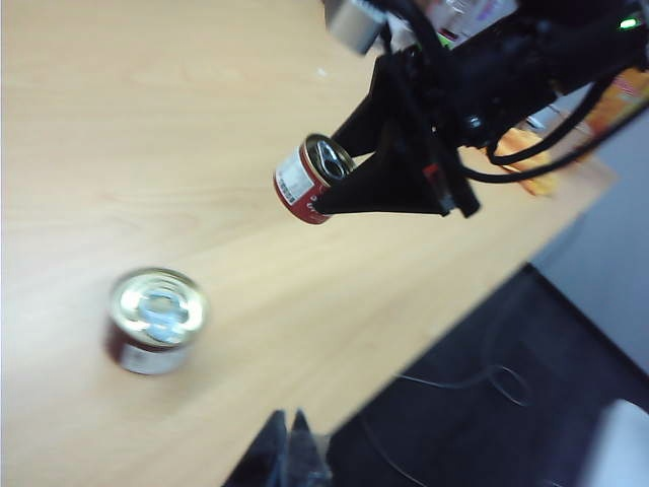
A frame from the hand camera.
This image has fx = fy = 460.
Q1. For the log: distance between the surface at column 140, row 126 and the surface at column 209, row 301? Round it.
A1. approx 20 centimetres

Q2. How far apart are the surface at column 285, row 246 and the surface at column 76, row 305 in real space, point to point? Round it.
A2. 18 centimetres

Q3. Where along the depth axis is the surface at column 76, row 305, counting from the camera? Round it.
A3. That's 29 centimetres.

Q4. Tell me how far into the scene the surface at column 208, row 120 sits, measured from the camera. Round it.
A4. Depth: 49 centimetres.

Q5. From where the camera is, is the surface at column 162, row 139 the more distant one compared to the surface at column 490, row 92?
A5. Yes

